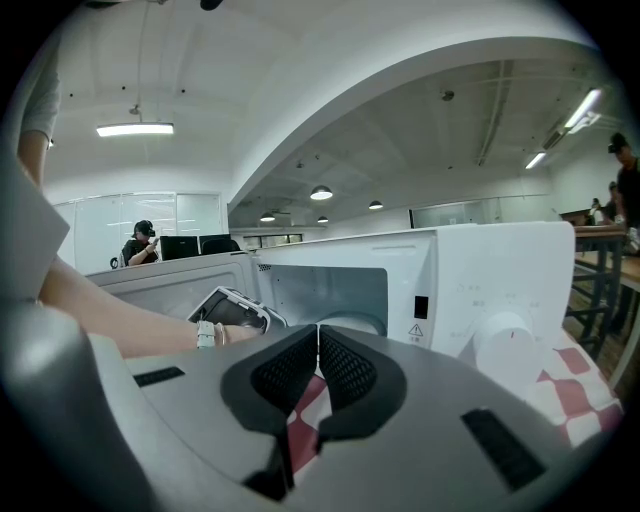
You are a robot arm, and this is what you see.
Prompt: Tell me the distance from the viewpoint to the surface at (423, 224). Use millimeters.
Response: The camera is 4947 millimeters from the surface at (423, 224).

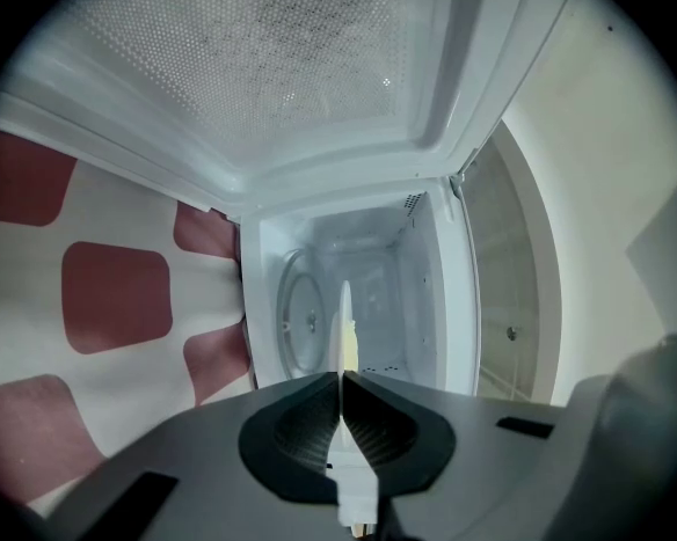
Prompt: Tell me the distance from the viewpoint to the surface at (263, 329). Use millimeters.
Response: The camera is 171 millimeters from the surface at (263, 329).

